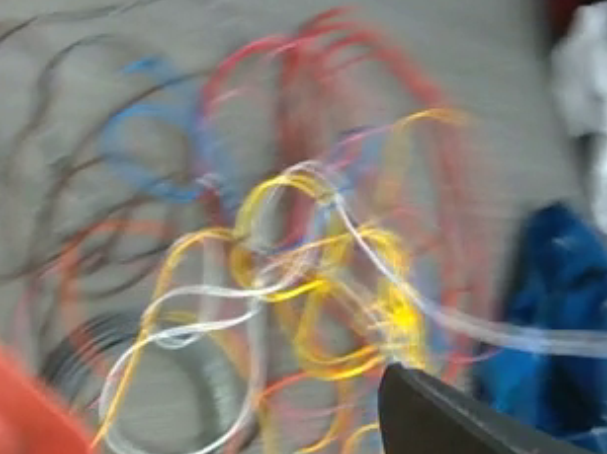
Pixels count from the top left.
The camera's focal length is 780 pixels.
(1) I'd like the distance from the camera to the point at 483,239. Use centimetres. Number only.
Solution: 62.1
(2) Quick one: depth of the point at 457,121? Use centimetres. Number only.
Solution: 63.0
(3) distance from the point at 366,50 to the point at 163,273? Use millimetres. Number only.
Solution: 251
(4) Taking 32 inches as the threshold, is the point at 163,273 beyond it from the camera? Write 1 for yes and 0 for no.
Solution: 0
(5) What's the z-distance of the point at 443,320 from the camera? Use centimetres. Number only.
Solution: 56.2
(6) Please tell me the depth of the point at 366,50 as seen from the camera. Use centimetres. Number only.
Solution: 56.3
